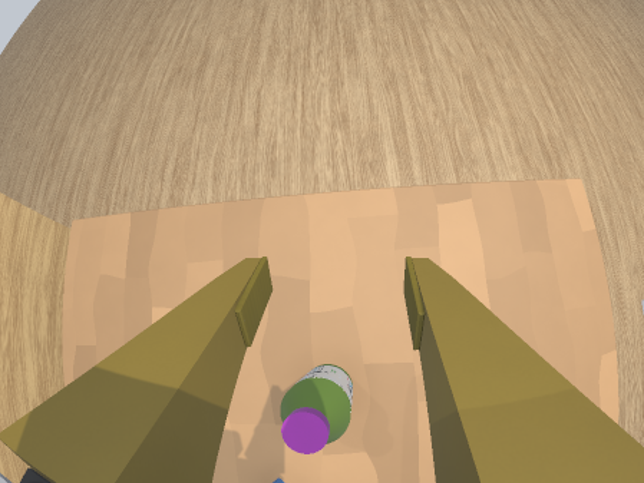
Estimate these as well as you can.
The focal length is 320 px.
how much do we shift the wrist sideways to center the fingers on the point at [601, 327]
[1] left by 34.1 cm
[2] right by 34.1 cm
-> [2] right by 34.1 cm
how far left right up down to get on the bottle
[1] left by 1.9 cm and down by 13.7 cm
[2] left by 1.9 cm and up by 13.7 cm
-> [1] left by 1.9 cm and down by 13.7 cm
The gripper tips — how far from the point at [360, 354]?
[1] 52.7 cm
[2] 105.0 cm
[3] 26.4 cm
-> [3] 26.4 cm
